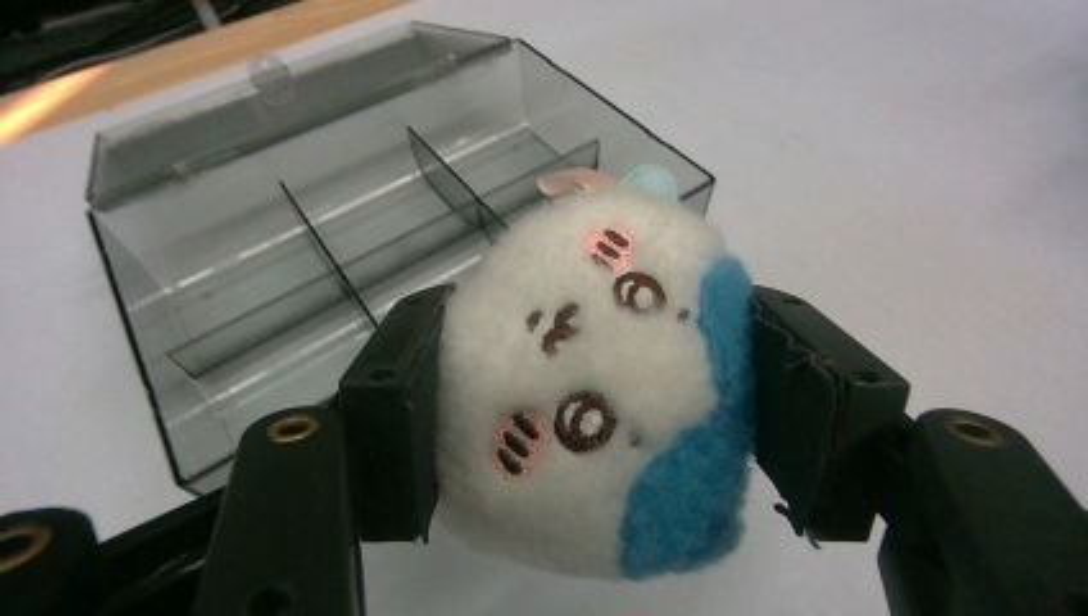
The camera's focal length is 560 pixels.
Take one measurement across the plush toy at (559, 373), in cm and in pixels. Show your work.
True span ~ 4.4 cm
Endpoints: (442, 373), (750, 373)
Apparent span = 750 - 442 = 308 px
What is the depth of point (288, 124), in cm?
22.4
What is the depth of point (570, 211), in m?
0.083
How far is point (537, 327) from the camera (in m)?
0.073
